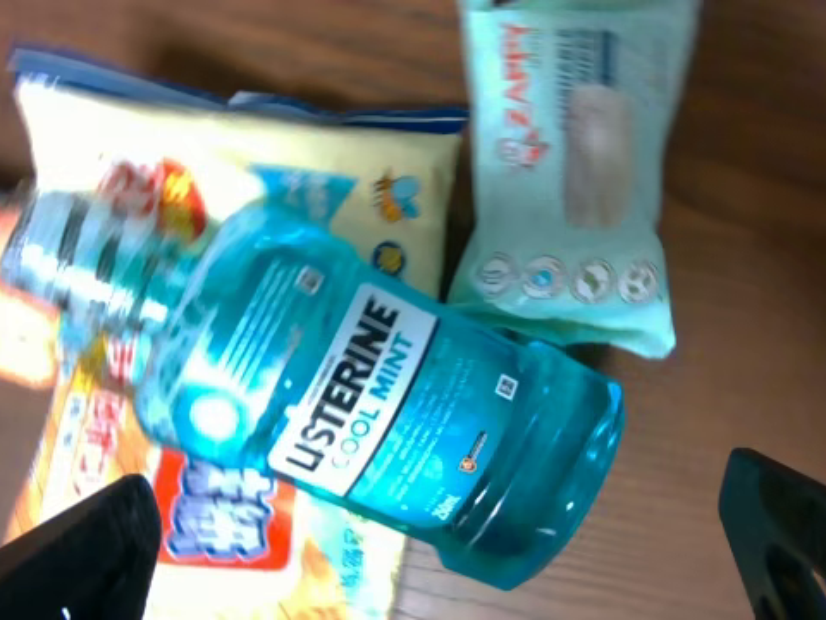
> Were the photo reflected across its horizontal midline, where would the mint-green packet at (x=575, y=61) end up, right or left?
right
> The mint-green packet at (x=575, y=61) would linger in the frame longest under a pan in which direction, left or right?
right
